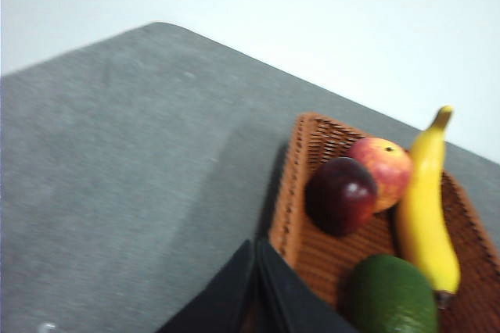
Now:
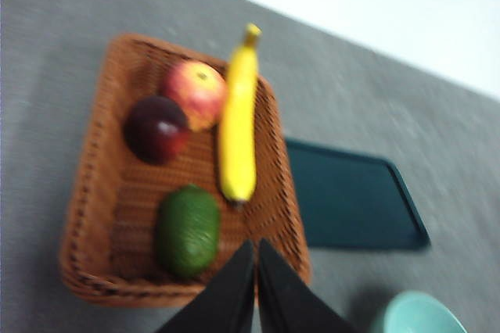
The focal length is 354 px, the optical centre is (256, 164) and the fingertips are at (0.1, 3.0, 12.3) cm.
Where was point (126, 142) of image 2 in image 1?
[305, 207]
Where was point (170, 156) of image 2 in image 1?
[354, 226]
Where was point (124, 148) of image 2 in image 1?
[303, 212]
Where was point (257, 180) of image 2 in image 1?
[461, 275]
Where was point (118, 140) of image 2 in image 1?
[300, 200]
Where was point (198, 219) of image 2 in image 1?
[413, 286]
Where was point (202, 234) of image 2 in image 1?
[420, 308]
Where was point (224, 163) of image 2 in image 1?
[416, 245]
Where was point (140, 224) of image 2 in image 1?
[317, 293]
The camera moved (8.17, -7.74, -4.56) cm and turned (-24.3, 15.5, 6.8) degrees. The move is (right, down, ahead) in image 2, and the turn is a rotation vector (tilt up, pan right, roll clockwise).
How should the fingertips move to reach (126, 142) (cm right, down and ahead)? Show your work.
Same point in image 1: (305, 207)
Lens distortion: small
With the camera's turn undone = (305, 207) rotated by (24.3, -15.5, -6.8) degrees = (203, 52)
Shift in y = 52 - 142 = -90 px
Pixels from centre = 52 - 164 = -112 px
Depth = (focal length * move down - pixels from centre * move ahead) / shift = (354 * (-7.74) - (-112) * (-4.56)) / (-90) = (-2739.96 - 510.72) / (-90) = -3250.68 / (-90) = 36.1 cm
Right of the camera = (x - centre x) * depth / focal length = (126 - 256) * 36.1 / 354 = -13.3 cm
Down from the camera = (y - centre y) * depth / focal length = (142 - 164) * 36.1 / 354 = -2.2 cm
From the fingertips = (right, down, depth) - fingertips = (-13.3, -2.2, 36.1) - (0.1, 3.0, 12.3) = (-13.4, -5.2, 23.8) cm
Between the fingers? no
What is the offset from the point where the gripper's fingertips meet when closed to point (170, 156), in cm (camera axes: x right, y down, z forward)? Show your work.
Same point in image 1: (354, 226)
Lens distortion: small
With the camera's turn undone = (354, 226) rotated by (24.3, -15.5, -6.8) degrees = (253, 67)
Shift in y = 67 - 156 = -89 px
Pixels from centre = 67 - 164 = -97 px
Depth = (focal length * move down - pixels from centre * move ahead) / shift = (354 * (-7.74) - (-97) * (-4.56)) / (-89) = (-2739.96 - 442.32) / (-89) = -3182.28 / (-89) = 35.8 cm
Right of the camera = (x - centre x) * depth / focal length = (170 - 256) * 35.8 / 354 = -8.7 cm
Down from the camera = (y - centre y) * depth / focal length = (156 - 164) * 35.8 / 354 = -0.8 cm
From the fingertips = (right, down, depth) - fingertips = (-8.7, -0.8, 35.8) - (0.1, 3.0, 12.3) = (-8.8, -3.8, 23.5) cm
Between the fingers? no
